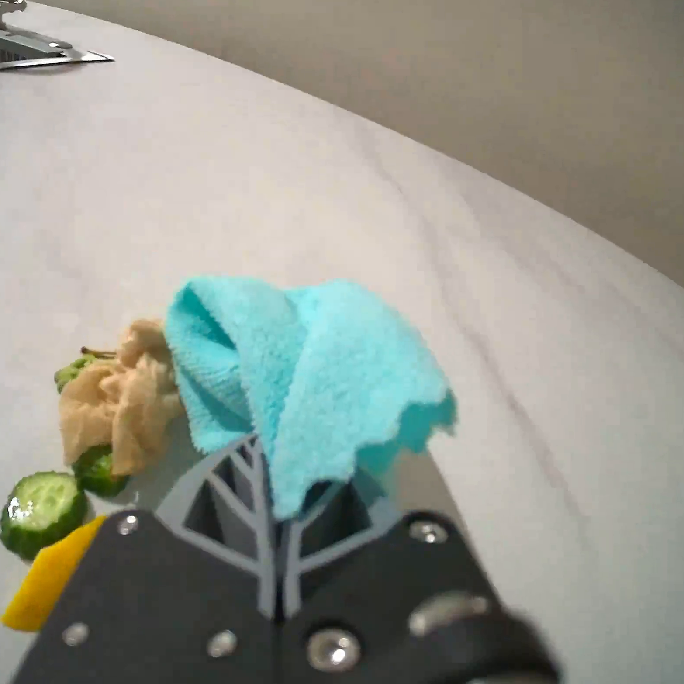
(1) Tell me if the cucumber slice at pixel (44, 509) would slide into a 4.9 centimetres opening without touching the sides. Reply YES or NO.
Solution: YES
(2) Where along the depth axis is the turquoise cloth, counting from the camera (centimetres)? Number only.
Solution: 11.6
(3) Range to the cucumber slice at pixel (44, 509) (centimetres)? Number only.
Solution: 12.5
